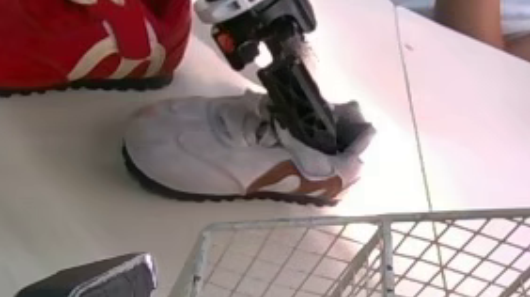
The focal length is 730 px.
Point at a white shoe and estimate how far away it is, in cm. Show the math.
Location: (192, 149)
Edge pixels: (124, 143), (361, 150)
Size in pixels = sqrt((361 - 124)**2 + (150 - 143)**2) = 237 px
Physical size ~ 14.3 cm
Distance = focal length * physical size / size in pixels = 730 * 14.3 / 237 = 44.0 cm
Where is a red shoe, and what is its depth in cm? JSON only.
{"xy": [89, 27], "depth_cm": 42.5}
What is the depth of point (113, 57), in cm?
43.7
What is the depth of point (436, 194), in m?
0.555
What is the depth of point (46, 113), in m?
0.431
